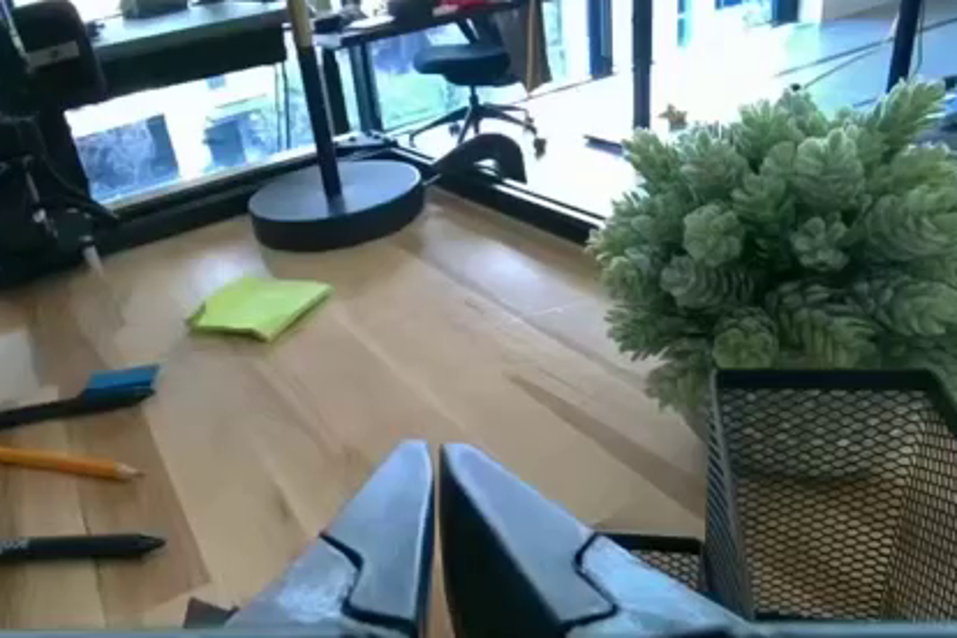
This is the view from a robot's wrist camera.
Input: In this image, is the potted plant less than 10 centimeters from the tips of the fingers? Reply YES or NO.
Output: NO
